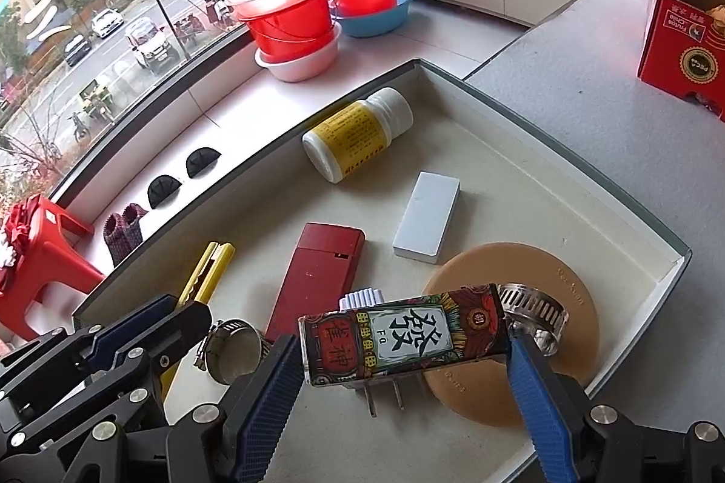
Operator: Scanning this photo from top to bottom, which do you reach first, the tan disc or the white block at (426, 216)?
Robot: the white block
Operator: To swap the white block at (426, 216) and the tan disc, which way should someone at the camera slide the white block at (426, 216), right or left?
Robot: right
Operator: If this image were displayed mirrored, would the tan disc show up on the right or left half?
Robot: left
